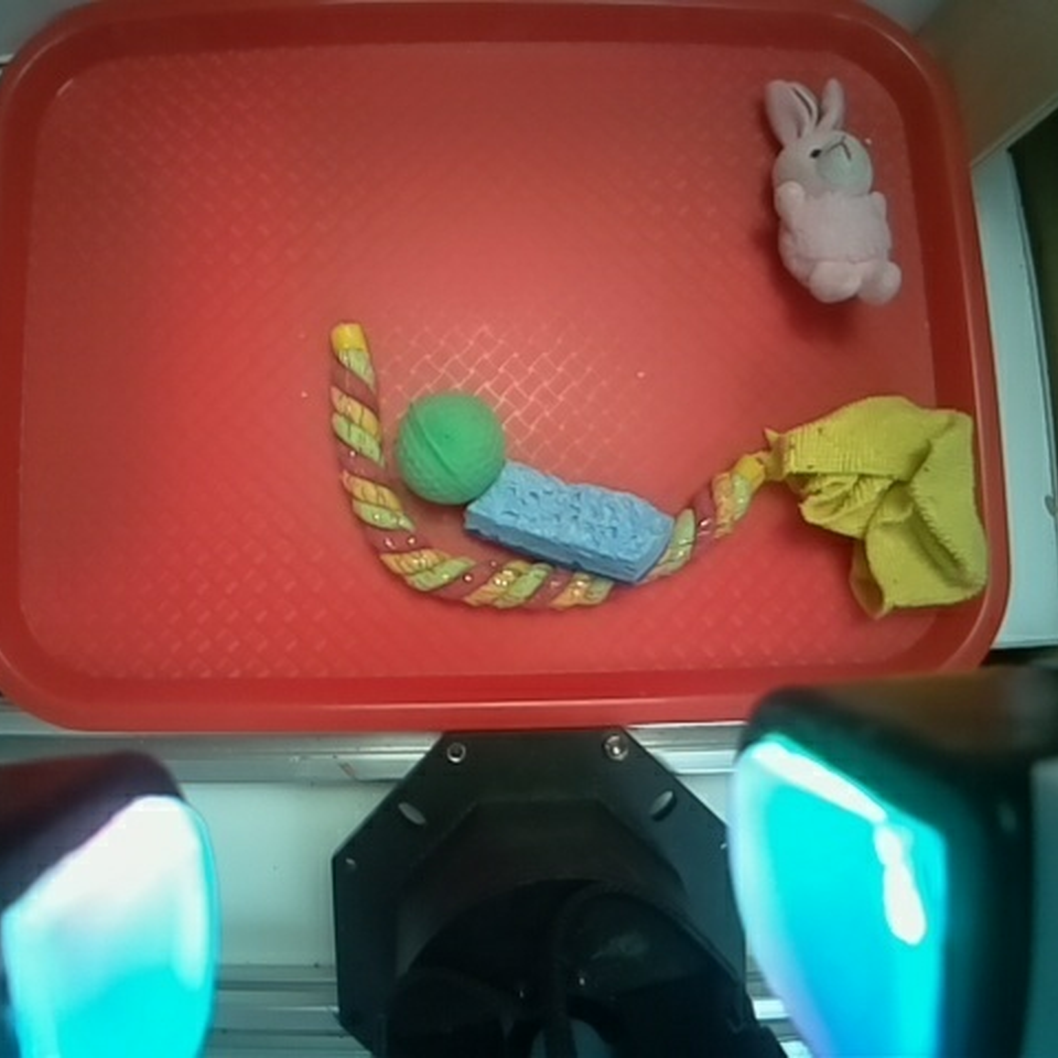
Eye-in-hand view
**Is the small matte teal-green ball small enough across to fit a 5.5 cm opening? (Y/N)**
Y.

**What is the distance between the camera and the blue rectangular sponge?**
Estimated at 26.3 cm.

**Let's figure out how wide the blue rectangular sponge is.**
It measures about 3.0 cm.

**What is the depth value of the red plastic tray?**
It's about 29.1 cm away.

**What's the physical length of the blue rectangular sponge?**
It's 6.9 cm long.

